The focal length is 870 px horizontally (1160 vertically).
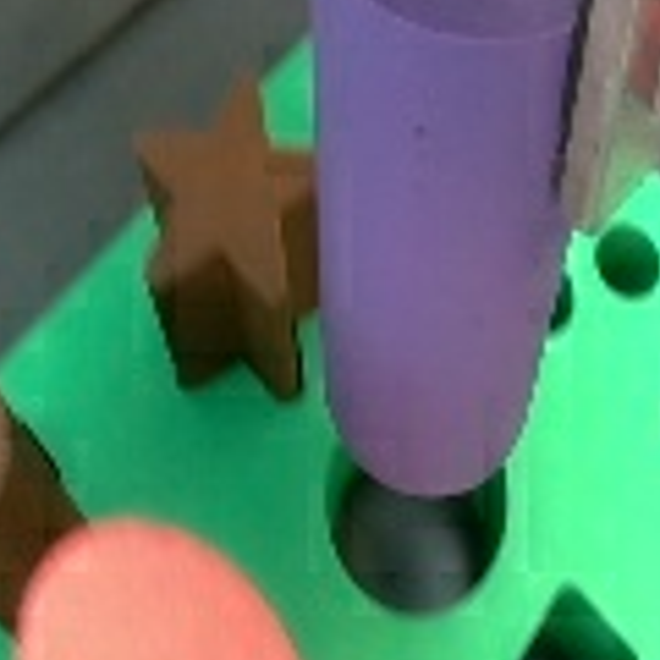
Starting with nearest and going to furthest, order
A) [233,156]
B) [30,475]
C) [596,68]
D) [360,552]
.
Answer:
[596,68]
[30,475]
[233,156]
[360,552]

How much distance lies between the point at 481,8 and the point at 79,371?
182mm

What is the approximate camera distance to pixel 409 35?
11.8cm

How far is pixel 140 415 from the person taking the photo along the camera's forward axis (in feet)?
0.861

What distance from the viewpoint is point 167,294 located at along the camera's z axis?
0.222 meters

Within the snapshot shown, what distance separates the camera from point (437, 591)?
0.288m

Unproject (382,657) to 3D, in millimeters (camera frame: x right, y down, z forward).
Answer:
(15, 65, 237)

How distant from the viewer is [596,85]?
0.115m

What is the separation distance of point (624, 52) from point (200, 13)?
0.295m

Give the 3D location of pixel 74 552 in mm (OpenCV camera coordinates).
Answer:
(-40, 26, 144)

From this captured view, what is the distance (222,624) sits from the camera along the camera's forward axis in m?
0.140

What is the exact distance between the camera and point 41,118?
0.359 metres

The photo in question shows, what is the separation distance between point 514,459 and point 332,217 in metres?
0.118

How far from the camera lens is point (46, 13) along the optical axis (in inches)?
13.89

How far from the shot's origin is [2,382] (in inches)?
10.51

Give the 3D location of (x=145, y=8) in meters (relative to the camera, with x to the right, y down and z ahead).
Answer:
(-0.079, -0.105, 0.376)

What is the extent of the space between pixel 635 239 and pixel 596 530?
0.264 ft

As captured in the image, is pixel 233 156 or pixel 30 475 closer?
pixel 30 475

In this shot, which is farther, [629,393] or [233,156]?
[629,393]

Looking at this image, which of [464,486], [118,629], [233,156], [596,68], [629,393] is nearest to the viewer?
[596,68]

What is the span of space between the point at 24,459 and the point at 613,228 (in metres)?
0.197

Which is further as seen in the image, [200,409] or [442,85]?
[200,409]

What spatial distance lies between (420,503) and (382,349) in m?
0.137
